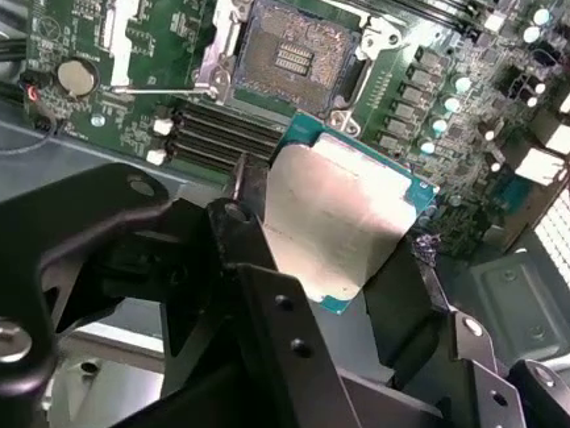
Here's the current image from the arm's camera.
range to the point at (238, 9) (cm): 28.0
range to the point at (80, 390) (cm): 41.5
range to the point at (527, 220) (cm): 31.1
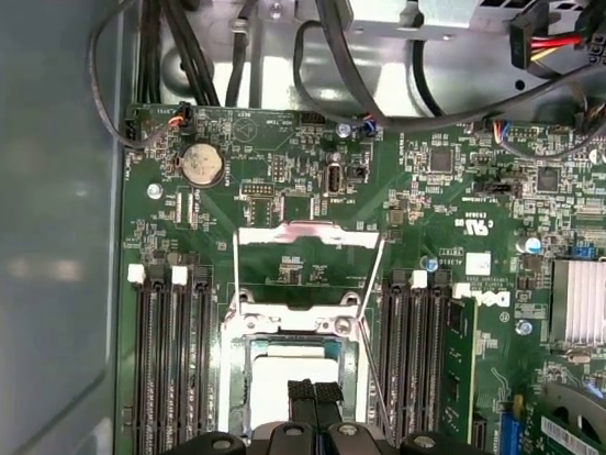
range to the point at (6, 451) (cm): 12.7
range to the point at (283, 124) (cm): 22.3
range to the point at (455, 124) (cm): 22.2
